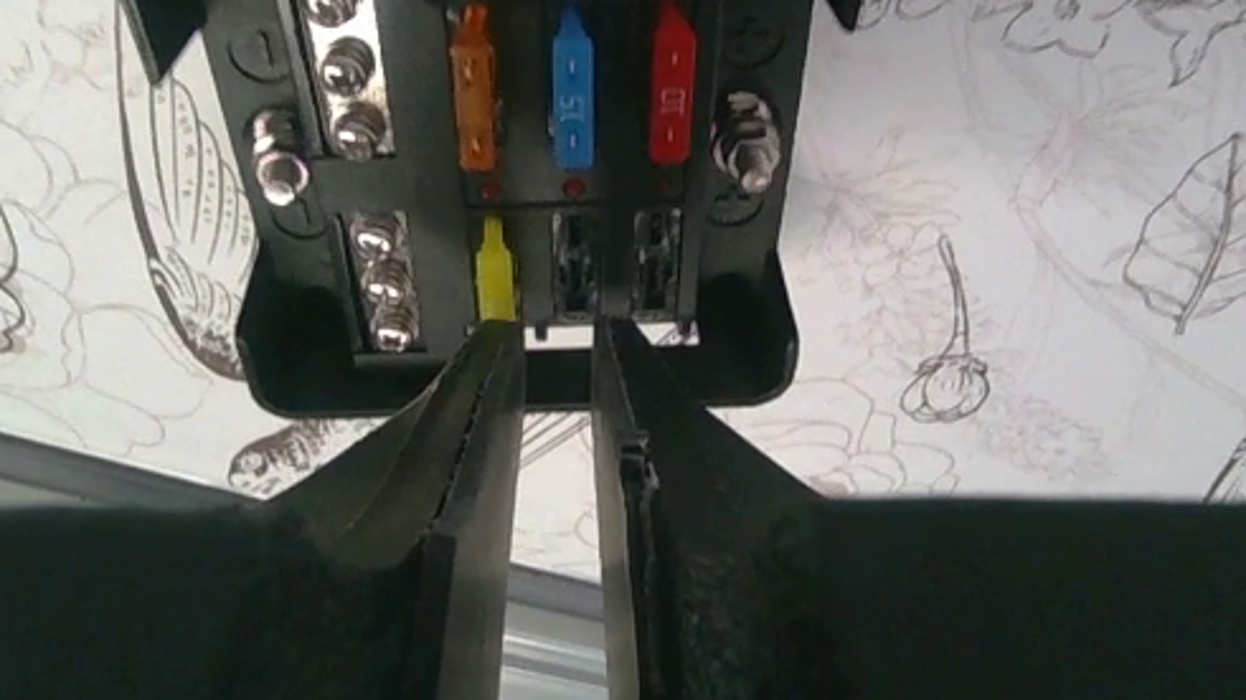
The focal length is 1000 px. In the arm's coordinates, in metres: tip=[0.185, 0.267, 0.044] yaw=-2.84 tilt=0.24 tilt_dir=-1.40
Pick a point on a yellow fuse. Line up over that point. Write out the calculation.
Yellow fuse: at (493, 265)
Going straight down, the gripper lands at: (533, 288)
Gap right in the image ≈ -0.006 m
Gap up in the image ≈ 0.008 m
Image right, in the arm's axes = (cos(yaw), sin(yaw)) = (cos(-2.84), sin(-2.84)) = (-0.955, -0.297)
Image up, in the arm's axes = (-sin(yaw), cos(yaw)) = (0.297, -0.955)
Move = gap right · image right + gap up · image up = -0.006 · (-0.955, -0.297) + 0.008 · (0.297, -0.955) = (0.008, -0.006) m
Goal = tip + move = (0.185, 0.267) + (0.008, -0.006) = (0.193, 0.261) m
Length of the move = √(0.008² + (-0.006)²) = 0.010 m
Lined up to begin with (within 0.02 m)? 0.010 < 0.02, so yes
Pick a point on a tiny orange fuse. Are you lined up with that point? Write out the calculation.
Tiny orange fuse: at (470, 46)
Going straight down, the gripper lands at: (533, 288)
Gap right in the image ≈ -0.007 m
Gap up in the image ≈ 0.046 m
Image right, in the arm's axes = (cos(yaw), sin(yaw)) = (cos(-2.84), sin(-2.84)) = (-0.955, -0.297)
Image up, in the arm's axes = (-sin(yaw), cos(yaw)) = (0.297, -0.955)
Move = gap right · image right + gap up · image up = -0.007 · (-0.955, -0.297) + 0.046 · (0.297, -0.955) = (0.020, -0.042) m
Goal = tip + move = (0.185, 0.267) + (0.020, -0.042) = (0.205, 0.225) m
Length of the move = √(0.020² + (-0.042)²) = 0.047 m
Lined up (within 0.02 m)? 0.047 ≥ 0.02, so no
